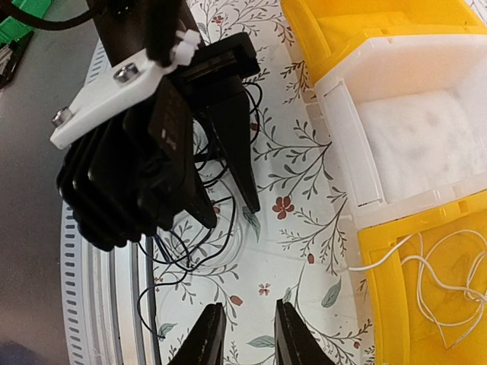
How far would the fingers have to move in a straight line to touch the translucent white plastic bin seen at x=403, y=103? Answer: Close to 227 millimetres.
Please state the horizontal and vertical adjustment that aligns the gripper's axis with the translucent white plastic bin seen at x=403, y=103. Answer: Move the gripper 151 millimetres right and 66 millimetres up.
